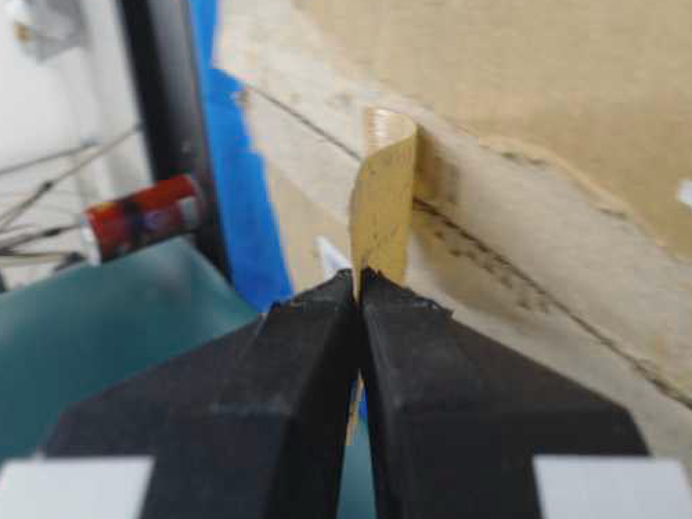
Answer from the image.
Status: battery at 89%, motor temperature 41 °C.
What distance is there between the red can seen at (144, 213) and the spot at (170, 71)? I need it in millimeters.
134 mm.
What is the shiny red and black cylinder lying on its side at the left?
It looks like a drink can.
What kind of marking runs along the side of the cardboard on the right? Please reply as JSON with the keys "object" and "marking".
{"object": "cardboard", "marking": "dark printed lettering"}
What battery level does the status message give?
The battery is at 89%.
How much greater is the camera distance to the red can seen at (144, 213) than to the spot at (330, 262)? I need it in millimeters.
542 mm.
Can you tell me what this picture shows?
A black two-fingered gripper holds a curled strip of brown tape or similar material in front of cardboard, with a red and black can on a dark green surface to the left.
